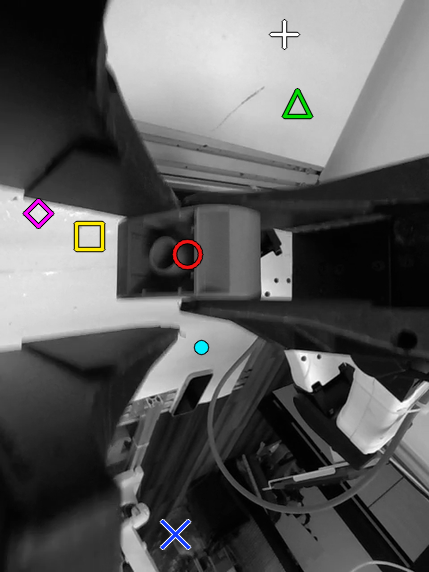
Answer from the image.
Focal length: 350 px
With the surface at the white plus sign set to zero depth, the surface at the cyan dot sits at 33.3cm.
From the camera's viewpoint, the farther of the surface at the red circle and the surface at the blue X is the surface at the blue X.
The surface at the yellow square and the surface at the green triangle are 37.7cm apart.
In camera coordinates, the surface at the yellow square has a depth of 48.8cm.
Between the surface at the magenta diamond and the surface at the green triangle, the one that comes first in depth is the surface at the magenta diamond.
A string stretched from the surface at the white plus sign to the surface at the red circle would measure 48.0cm.
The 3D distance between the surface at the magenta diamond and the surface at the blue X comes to 461.9cm.
